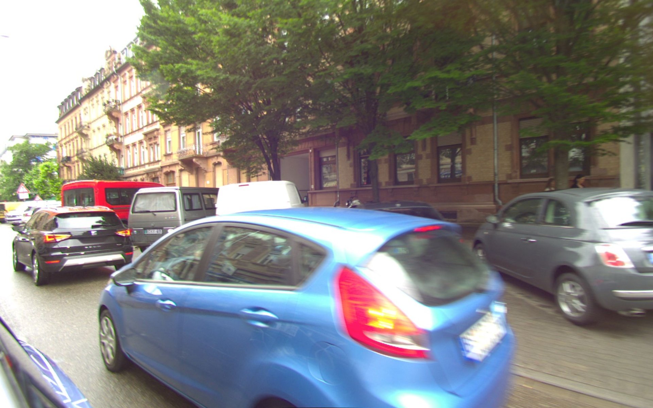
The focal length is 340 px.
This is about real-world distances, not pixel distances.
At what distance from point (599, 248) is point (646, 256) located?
37cm

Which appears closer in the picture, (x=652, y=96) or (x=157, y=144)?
(x=652, y=96)

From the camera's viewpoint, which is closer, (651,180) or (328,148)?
(651,180)

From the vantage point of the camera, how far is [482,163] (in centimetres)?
1254

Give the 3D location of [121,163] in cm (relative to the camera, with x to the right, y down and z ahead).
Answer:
(-2342, -455, 3974)

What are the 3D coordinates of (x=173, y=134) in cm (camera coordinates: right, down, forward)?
(-1294, -585, 2979)

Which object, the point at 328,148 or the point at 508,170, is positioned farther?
the point at 328,148

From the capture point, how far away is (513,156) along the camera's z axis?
11974 millimetres

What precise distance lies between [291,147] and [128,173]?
2817cm

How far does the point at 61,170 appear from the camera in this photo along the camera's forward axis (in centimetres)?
5896

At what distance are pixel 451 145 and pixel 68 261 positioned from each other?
12684mm

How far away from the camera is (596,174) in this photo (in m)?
10.4

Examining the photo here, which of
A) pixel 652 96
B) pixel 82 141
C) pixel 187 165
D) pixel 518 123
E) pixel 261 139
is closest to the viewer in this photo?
pixel 652 96

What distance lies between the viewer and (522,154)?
12054mm

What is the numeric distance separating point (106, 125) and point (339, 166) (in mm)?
37522

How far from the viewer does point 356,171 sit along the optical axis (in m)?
16.5

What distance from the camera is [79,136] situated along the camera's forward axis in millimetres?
47994

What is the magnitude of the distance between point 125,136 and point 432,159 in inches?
1406

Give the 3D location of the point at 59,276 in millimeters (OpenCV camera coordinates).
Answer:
(-5789, 1585, 7489)

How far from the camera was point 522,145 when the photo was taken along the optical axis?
12056 mm

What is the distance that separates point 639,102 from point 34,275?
1366cm

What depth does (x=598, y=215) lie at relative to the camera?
378cm

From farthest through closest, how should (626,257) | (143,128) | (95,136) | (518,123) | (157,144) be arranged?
1. (95,136)
2. (143,128)
3. (157,144)
4. (518,123)
5. (626,257)
